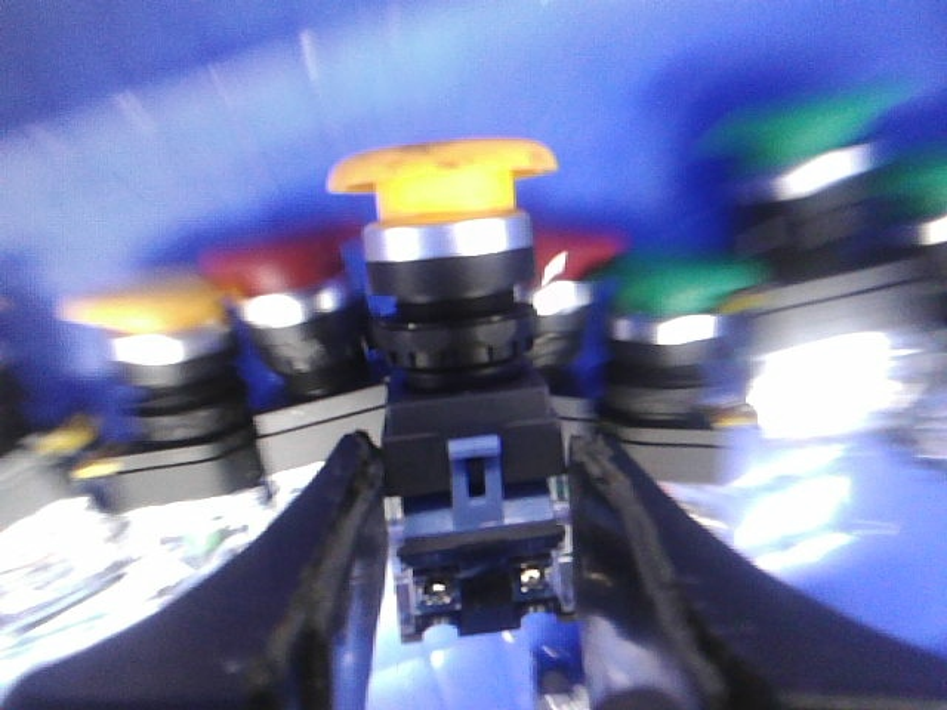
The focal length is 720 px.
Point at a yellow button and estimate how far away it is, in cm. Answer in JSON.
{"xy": [449, 181], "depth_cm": 11.4}
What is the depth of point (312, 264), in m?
0.174
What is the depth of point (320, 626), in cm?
7.0
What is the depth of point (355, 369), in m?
0.181
